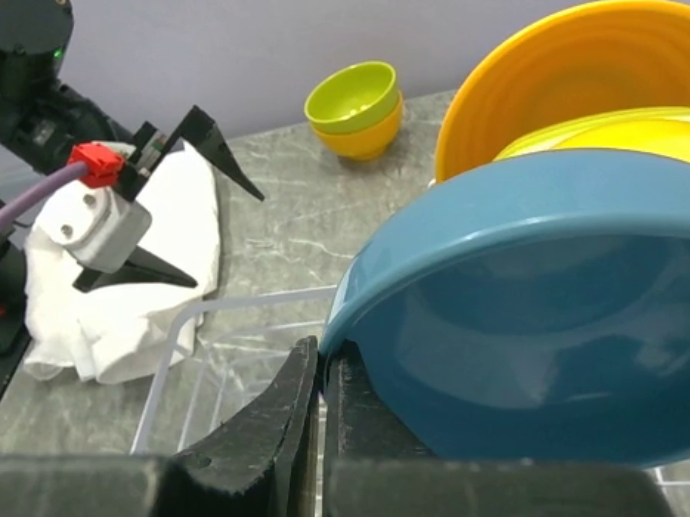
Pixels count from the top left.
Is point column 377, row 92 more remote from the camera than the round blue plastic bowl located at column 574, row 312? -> Yes.
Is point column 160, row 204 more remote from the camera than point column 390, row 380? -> Yes.
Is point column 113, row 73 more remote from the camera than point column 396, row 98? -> Yes.
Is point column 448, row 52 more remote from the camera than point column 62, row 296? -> Yes.
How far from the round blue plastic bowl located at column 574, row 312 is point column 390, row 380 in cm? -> 6
